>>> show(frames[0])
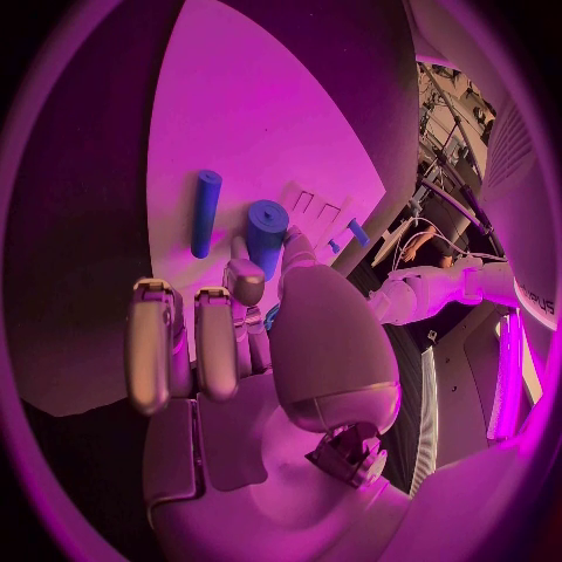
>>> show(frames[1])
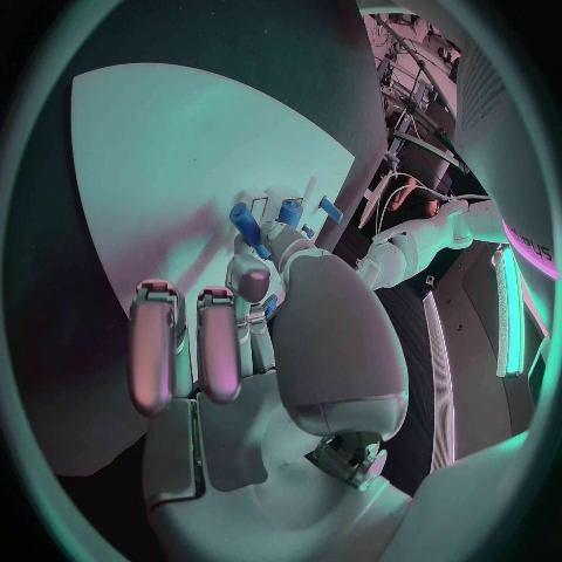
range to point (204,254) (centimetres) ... 12.9
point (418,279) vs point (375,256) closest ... point (375,256)
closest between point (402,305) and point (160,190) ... point (160,190)
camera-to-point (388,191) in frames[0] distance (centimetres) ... 29.0
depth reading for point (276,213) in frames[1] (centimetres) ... 15.0
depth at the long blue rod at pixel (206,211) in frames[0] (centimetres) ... 8.4
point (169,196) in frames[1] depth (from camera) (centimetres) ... 7.6
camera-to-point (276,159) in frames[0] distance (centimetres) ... 10.3
